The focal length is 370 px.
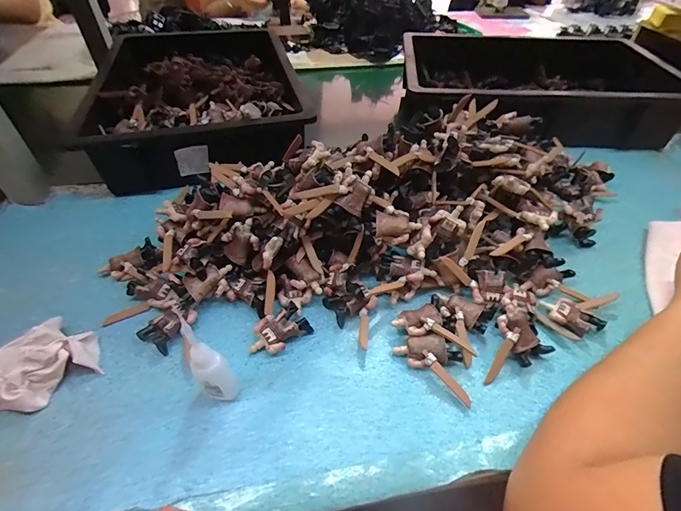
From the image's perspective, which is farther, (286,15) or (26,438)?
(286,15)

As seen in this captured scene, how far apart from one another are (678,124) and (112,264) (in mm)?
811

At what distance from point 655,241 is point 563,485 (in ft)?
1.178

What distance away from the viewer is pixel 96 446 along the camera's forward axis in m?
0.298

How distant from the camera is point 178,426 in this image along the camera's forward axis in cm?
30.9

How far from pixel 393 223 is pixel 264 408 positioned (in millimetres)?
209

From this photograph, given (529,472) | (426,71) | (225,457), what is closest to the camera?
(529,472)

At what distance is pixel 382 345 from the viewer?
1.189 ft

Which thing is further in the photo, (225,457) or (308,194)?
(308,194)

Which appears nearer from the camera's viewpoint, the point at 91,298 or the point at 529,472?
the point at 529,472

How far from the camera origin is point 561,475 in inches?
9.33

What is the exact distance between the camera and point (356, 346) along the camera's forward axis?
0.361 metres

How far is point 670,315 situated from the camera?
12.46 inches

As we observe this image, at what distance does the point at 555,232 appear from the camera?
463 millimetres

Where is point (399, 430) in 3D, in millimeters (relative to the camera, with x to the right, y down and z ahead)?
(49, 146, 309)

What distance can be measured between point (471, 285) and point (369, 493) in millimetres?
216

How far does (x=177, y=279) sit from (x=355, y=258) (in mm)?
190

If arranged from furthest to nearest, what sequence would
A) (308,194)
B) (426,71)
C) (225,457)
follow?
(426,71) > (308,194) > (225,457)

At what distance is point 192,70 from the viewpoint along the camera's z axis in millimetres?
631

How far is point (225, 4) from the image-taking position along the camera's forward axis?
3.734 ft

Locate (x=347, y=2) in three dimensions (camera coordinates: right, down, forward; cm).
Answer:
(1.7, -61.4, 90.3)

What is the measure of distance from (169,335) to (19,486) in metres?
0.145

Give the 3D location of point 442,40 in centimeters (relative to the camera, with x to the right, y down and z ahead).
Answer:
(20.3, -42.6, 73.9)
